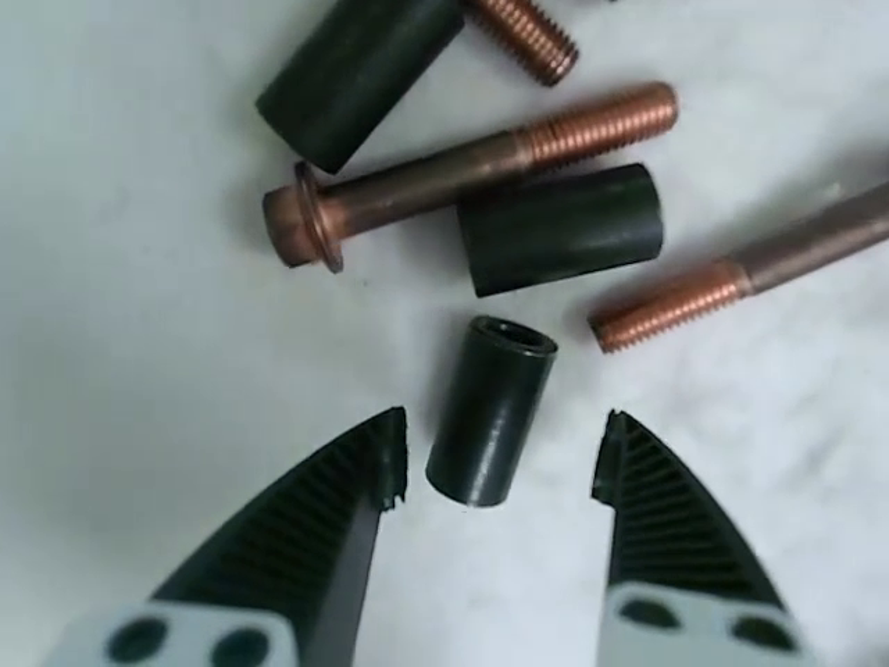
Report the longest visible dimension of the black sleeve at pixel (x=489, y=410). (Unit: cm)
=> 4cm
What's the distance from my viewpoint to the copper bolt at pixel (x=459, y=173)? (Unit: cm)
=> 12cm
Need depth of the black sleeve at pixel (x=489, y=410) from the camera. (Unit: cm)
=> 13cm
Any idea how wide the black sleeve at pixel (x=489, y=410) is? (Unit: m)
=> 0.02m
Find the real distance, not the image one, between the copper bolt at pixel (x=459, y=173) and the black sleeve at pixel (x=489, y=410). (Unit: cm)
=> 5cm
